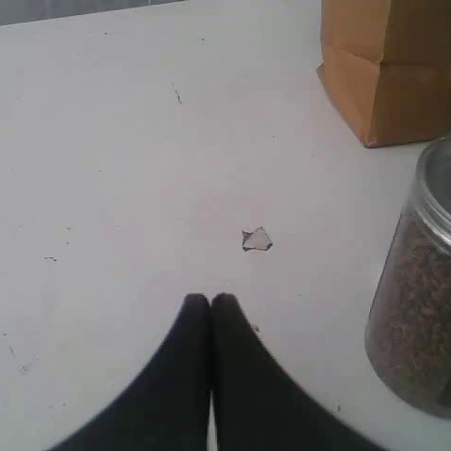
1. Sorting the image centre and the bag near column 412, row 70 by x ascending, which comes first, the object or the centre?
the centre
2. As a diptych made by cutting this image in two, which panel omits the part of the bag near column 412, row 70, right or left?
left
